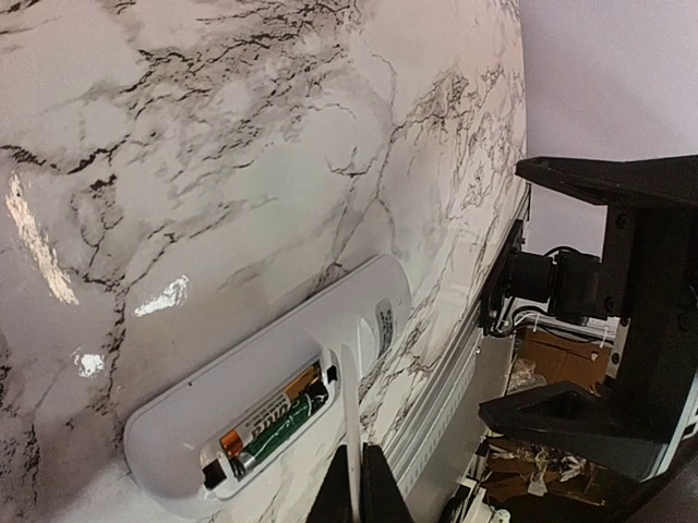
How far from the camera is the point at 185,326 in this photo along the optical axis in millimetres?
98

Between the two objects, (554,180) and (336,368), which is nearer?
(554,180)

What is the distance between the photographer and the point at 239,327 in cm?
11.5

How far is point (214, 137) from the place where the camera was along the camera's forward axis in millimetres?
94

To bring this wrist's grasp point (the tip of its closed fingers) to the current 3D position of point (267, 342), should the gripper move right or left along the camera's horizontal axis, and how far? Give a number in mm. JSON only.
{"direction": "left", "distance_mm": 29}

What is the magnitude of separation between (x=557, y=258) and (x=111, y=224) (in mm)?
454

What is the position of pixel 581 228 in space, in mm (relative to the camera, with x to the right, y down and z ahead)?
(410, -75, 581)

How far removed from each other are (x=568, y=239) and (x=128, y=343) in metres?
0.698

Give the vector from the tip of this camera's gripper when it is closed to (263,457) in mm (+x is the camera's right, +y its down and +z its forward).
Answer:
(-30, 6, 11)

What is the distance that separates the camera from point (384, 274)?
15.8cm

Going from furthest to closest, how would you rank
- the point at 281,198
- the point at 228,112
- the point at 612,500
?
the point at 612,500, the point at 281,198, the point at 228,112

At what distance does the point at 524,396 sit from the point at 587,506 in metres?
4.248

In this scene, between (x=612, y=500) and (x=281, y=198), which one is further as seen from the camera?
(x=612, y=500)

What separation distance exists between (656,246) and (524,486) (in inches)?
153.53

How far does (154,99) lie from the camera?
2.98 inches

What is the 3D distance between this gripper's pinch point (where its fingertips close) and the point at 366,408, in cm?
11.6

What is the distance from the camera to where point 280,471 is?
0.146 meters

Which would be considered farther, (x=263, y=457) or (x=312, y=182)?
(x=312, y=182)

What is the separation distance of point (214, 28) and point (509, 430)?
15.8 cm

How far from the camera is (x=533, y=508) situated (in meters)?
2.917

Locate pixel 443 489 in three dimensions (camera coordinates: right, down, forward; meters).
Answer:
(0.136, 0.342, 0.491)

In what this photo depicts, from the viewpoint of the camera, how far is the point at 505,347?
2.156ft

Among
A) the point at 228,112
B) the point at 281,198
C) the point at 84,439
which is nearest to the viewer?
the point at 84,439

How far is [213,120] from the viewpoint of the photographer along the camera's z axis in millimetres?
92

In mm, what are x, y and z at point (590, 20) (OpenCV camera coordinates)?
(343, -364, 377)

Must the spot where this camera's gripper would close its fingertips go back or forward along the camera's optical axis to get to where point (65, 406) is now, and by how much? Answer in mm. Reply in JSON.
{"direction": "back", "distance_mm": 25}

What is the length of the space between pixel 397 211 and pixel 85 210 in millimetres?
150
